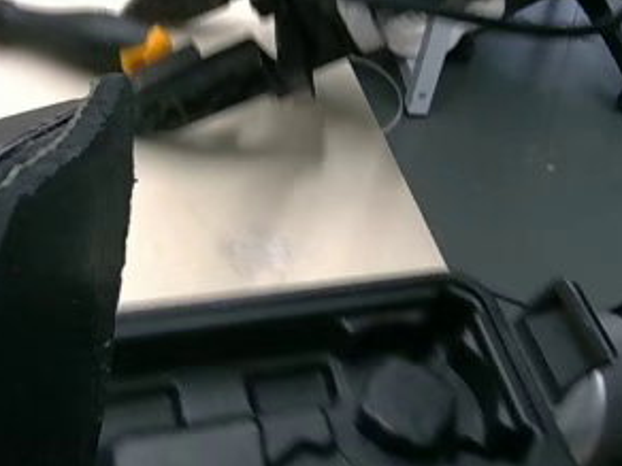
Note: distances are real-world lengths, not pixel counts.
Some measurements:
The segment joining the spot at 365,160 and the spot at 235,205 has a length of 2.5 inches.
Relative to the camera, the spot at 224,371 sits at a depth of 10.4 inches.
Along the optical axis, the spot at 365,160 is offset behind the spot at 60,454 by 11.3 inches.
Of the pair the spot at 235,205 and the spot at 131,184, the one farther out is the spot at 235,205.
